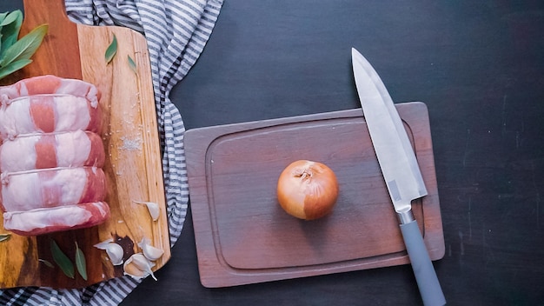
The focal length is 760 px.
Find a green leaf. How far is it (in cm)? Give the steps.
Location: (62, 260)
Opposite edges: (51, 240), (73, 277)
Span in pixels = sqrt((73 - 51)^2 + (277 - 240)^2) = 43 px
Physical span ≈ 5.2 cm
Depth = focal length * physical span / span in pixels = 760 * 5.2 / 43 = 91.9 cm
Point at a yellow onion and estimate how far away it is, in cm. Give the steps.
Location: (308, 189)
Opposite edges: (278, 182), (337, 196)
Span in pixels = sqrt((337 - 278)^2 + (196 - 182)^2) = 61 px
Physical span ≈ 7.1 cm
Depth = focal length * physical span / span in pixels = 760 * 7.1 / 61 = 88.5 cm
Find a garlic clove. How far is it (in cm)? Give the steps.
Location: (138, 267)
Opposite edges: (124, 263), (152, 271)
Span in pixels = sqrt((152 - 124)^2 + (271 - 263)^2) = 29 px
Physical span ≈ 3.5 cm
Depth = focal length * physical span / span in pixels = 760 * 3.5 / 29 = 91.7 cm
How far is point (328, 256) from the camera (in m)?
0.935
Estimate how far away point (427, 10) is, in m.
0.965
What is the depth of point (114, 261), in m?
0.913
